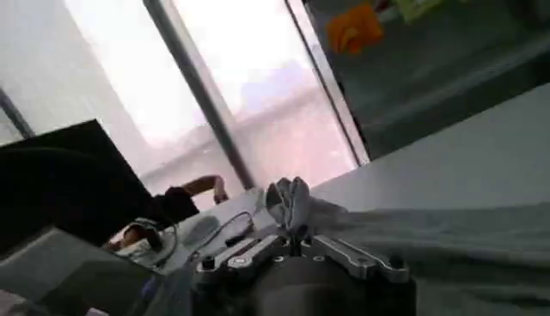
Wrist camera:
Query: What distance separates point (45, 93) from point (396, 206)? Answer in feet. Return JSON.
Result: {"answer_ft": 7.5}
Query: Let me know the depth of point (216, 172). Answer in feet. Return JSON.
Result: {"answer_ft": 6.3}
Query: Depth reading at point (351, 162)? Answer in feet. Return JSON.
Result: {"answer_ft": 5.8}
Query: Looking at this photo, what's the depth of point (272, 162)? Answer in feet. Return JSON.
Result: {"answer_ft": 6.0}
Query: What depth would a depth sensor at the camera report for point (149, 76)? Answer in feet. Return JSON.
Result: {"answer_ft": 5.8}
